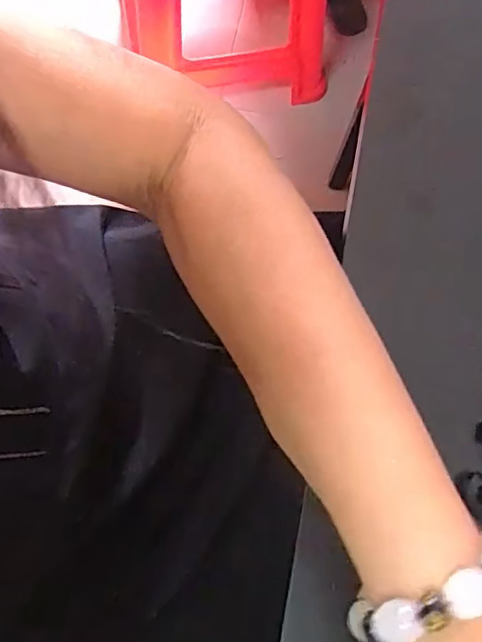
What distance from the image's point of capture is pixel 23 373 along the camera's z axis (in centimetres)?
32.8

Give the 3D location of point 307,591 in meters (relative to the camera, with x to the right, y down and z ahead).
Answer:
(0.044, 0.170, 0.409)

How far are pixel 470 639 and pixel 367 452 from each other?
0.05 m

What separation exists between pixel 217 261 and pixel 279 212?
3.0cm

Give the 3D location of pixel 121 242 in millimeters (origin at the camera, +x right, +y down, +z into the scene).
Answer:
(-108, -77, 512)

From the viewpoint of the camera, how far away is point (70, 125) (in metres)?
0.21

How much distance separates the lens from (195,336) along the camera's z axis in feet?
1.53

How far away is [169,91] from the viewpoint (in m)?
0.22

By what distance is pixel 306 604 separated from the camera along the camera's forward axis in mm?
408

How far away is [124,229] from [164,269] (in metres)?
0.08

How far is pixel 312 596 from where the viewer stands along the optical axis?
40.7 cm

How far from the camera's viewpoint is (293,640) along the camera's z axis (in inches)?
15.74

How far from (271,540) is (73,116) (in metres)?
0.33

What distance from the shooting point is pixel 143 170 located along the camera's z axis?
22.2 cm

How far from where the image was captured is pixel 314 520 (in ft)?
1.40

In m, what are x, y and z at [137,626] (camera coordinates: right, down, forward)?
(-0.073, 0.207, 0.444)
